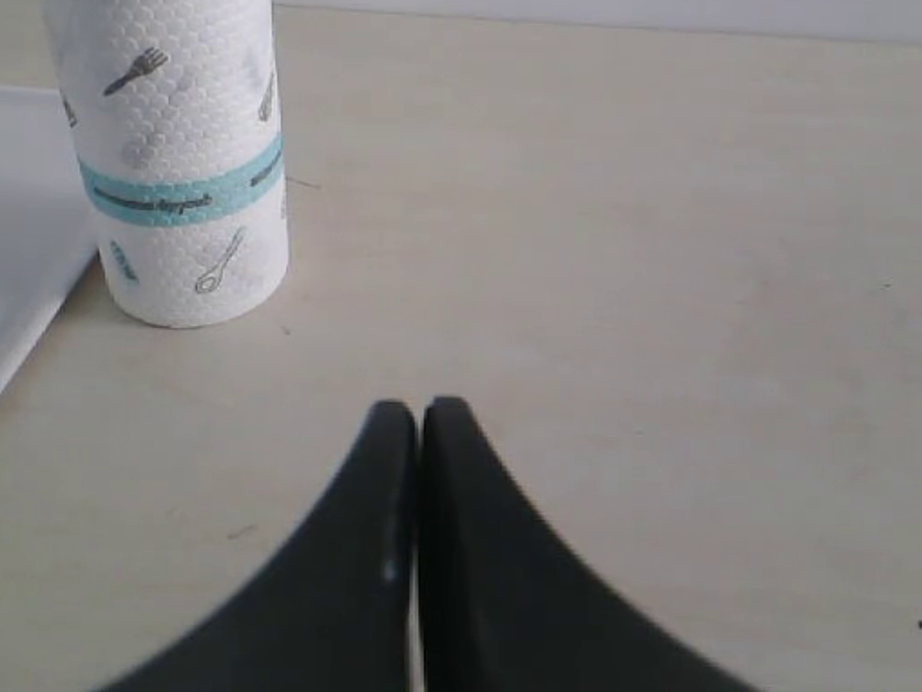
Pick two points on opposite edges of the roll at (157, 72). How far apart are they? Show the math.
True size ≈ 7.9 cm
Opposite edges: (58, 81), (276, 62)
Size in pixels = √((276 - 58)² + (81 - 62)²) = 219 px
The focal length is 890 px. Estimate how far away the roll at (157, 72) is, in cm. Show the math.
Distance from the camera = focal length × true size / size in pixels = 890 × 7.9 / 219 = 32.1 cm
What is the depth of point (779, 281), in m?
0.416
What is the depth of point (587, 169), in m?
0.497
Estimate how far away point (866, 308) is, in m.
0.402
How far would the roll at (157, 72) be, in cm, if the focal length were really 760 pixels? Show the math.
Distance from the camera = focal length × true size / size in pixels = 760 × 7.9 / 219 = 27.4 cm
